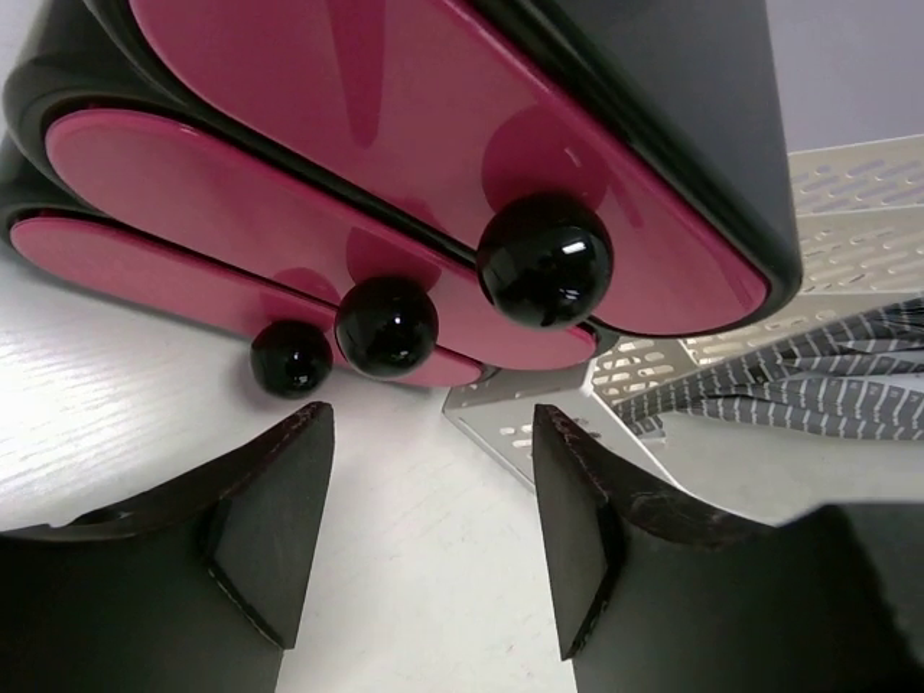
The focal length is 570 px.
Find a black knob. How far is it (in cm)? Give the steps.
Position in the image: (543, 260)
Endpoints: (477, 260), (612, 260)
Apparent size = 612 - 477 = 135 px
Real size: about 2.9 cm
Distance = focal length * real size / apparent size = 570 * 2.9 / 135 = 12.2 cm
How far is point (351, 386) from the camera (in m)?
0.268
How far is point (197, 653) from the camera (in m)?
0.074
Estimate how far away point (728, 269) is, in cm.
14.9
